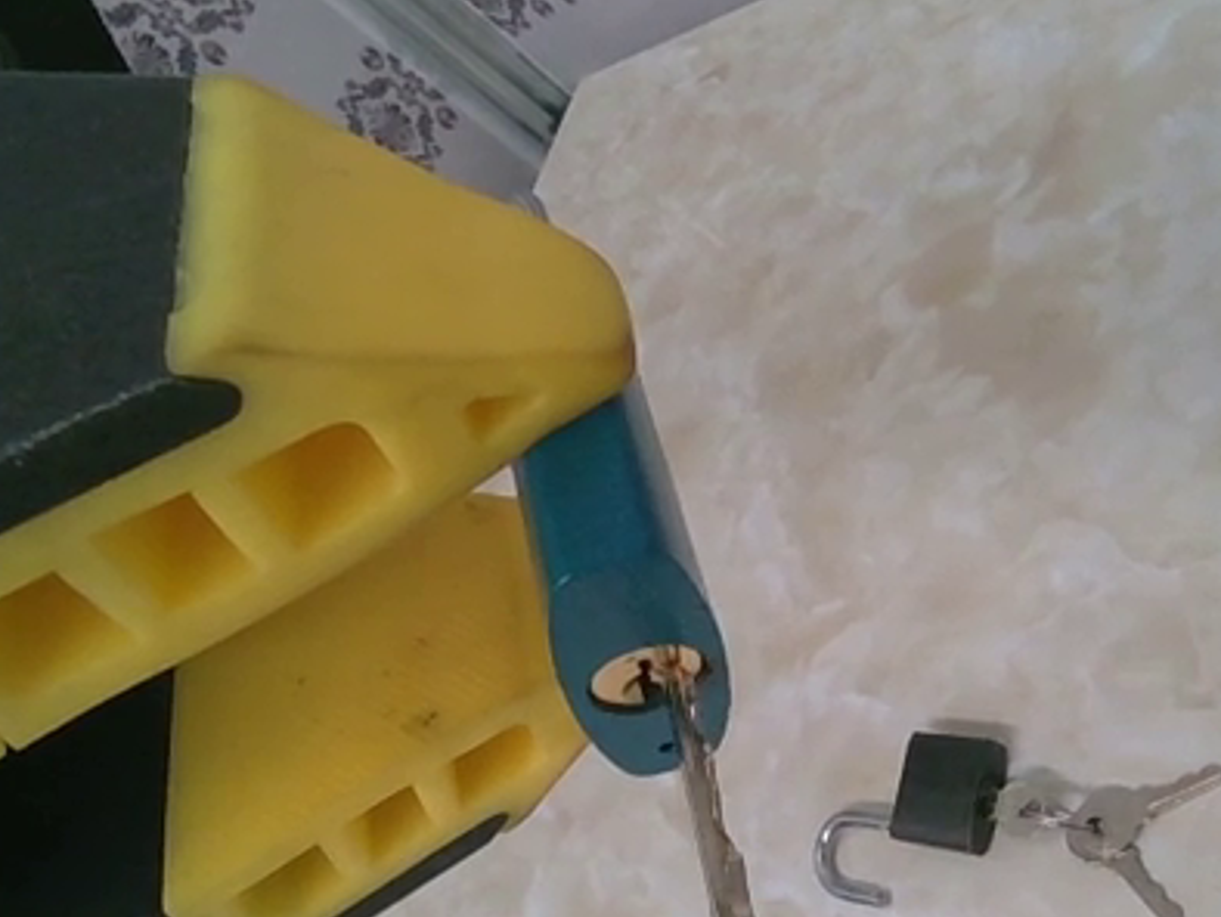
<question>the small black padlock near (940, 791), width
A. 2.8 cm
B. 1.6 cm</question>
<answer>A</answer>
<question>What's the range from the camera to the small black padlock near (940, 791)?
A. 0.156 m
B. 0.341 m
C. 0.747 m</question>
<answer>B</answer>
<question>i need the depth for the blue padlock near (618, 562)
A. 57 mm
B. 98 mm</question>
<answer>B</answer>
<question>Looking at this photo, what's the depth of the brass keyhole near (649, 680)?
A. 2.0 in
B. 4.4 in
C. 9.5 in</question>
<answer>B</answer>
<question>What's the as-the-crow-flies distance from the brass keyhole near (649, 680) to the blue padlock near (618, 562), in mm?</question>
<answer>18 mm</answer>
